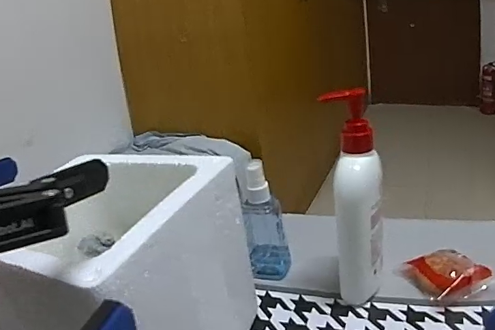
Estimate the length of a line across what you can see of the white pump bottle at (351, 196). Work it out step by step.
Real size ~ 4.3 cm
Edges: (333, 198), (382, 193)
Apparent size = sqrt((382 - 333)**2 + (198 - 193)**2) = 49 px
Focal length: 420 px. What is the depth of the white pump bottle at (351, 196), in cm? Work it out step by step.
Distance = focal length * real size / apparent size = 420 * 4.3 / 49 = 36.9 cm
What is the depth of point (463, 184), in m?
2.277
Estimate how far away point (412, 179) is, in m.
2.395
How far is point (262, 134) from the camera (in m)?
1.572
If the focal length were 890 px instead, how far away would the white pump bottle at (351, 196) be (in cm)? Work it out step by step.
Distance = focal length * real size / apparent size = 890 * 4.3 / 49 = 78.1 cm
